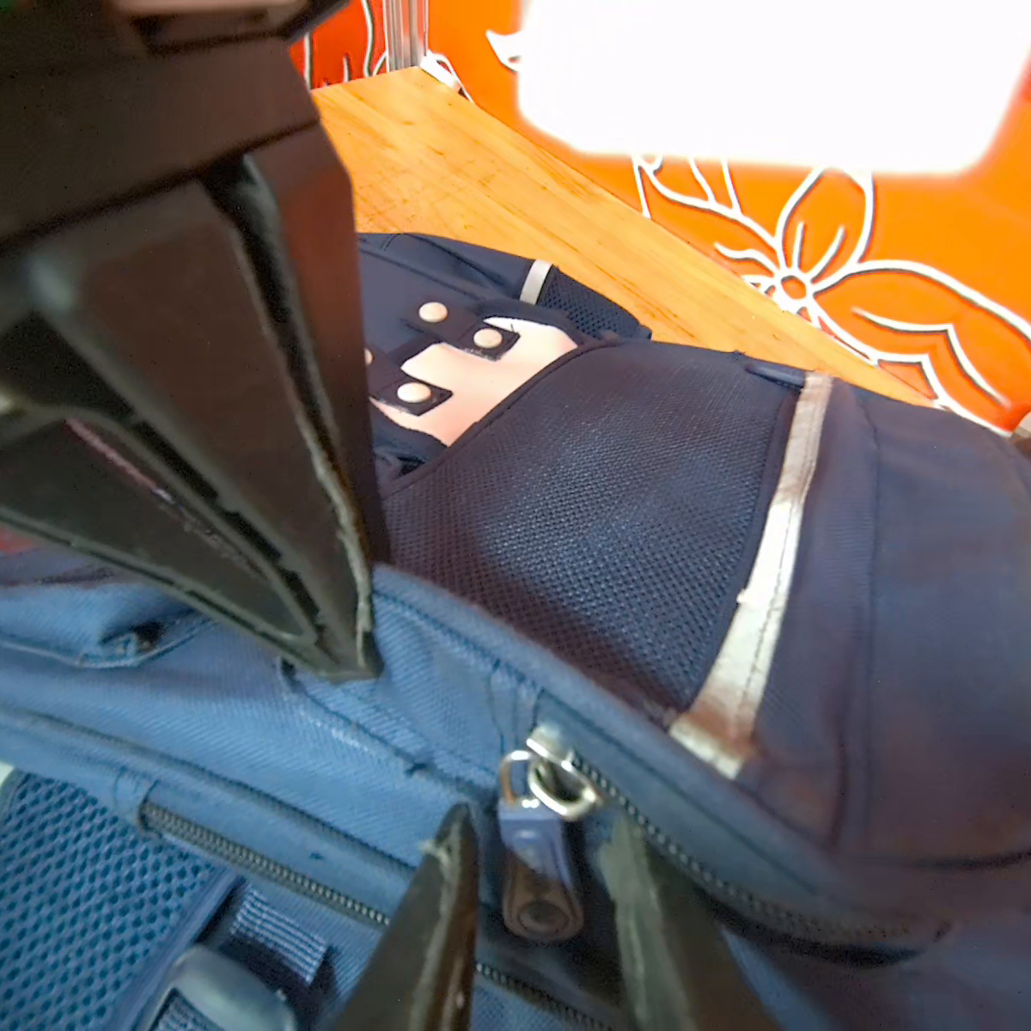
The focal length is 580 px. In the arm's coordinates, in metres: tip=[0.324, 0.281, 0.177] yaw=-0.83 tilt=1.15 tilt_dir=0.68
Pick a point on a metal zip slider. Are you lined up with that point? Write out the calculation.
Metal zip slider: at (543, 911)
Where the gripper would land if lowered vertically: (543, 827)
Error right in the picture ≈ -0.003 m
Error up in the picture ≈ -0.014 m
Picture right, in the arm's axes = (cos(yaw), sin(yaw)) = (cos(-0.83), sin(-0.83)) = (0.675, -0.738)
Picture up, in the arm's axes = (-sin(yaw), cos(yaw)) = (0.738, 0.675)
Move = error right × picture right + error up × picture up = -0.003 × (0.675, -0.738) + (-0.014) × (0.738, 0.675) = (-0.012, -0.007) m
New position = tip + move = (0.324, 0.281) + (-0.012, -0.007) = (0.312, 0.274) m
Length of the move = √((-0.012)² + (-0.007)²) = 0.014 m
Lined up (within 0.02 m)? 0.014 < 0.02, so yes
